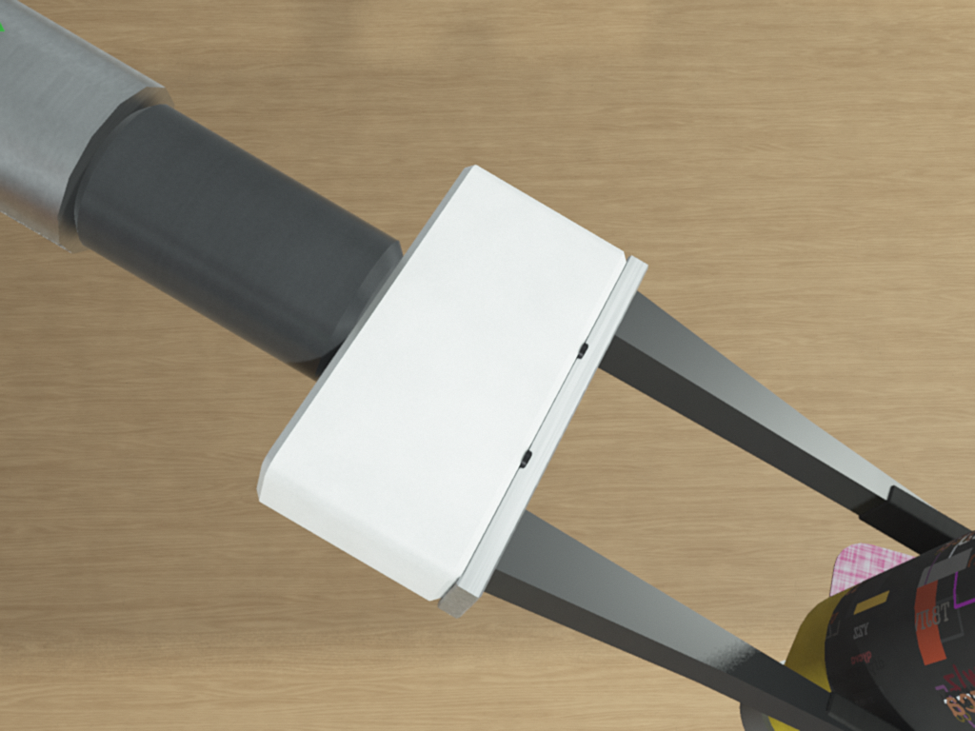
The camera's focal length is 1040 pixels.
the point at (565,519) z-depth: 143.6 cm
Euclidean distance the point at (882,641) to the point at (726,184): 150.8 cm
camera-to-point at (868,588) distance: 26.2 cm
